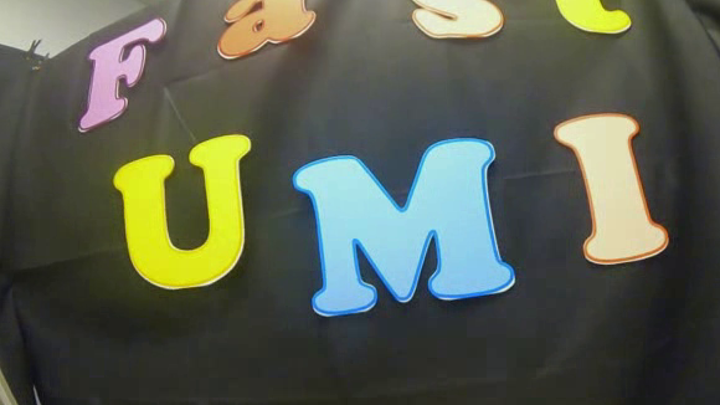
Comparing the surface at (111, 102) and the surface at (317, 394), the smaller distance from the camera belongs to the surface at (317, 394).
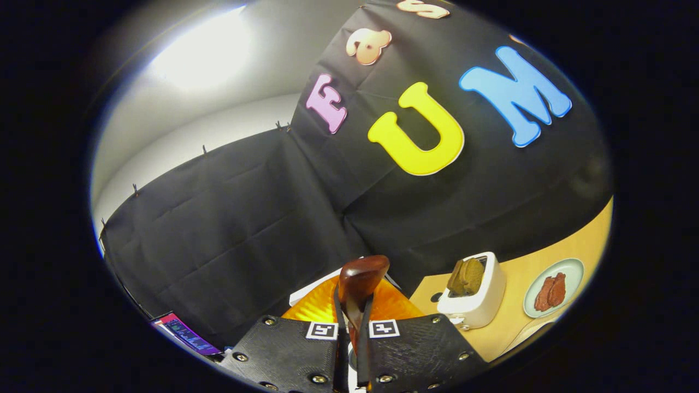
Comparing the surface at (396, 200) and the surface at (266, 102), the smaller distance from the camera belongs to the surface at (396, 200).
